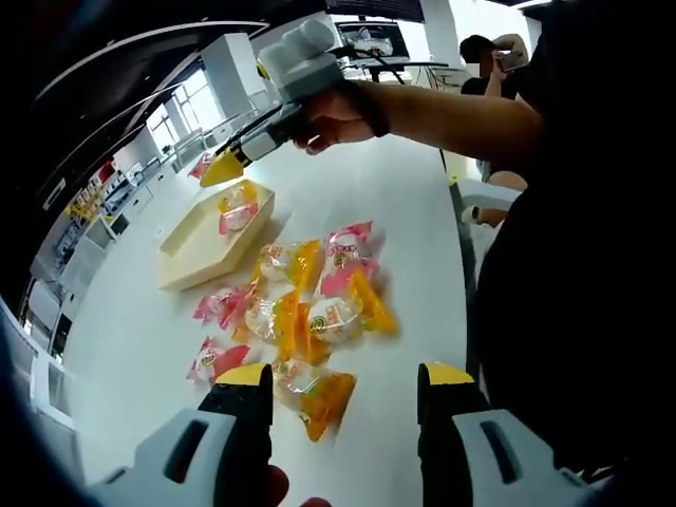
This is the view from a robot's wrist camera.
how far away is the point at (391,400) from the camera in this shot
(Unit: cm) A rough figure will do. Maybe 12cm.
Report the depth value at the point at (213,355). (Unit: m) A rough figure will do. Around 0.14m.
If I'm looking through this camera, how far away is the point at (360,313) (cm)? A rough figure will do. Somewhere near 14cm.
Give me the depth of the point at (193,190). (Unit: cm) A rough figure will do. The camera is 51cm from the point at (193,190).
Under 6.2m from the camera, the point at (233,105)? yep
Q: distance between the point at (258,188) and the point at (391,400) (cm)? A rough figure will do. My estimate is 30cm.
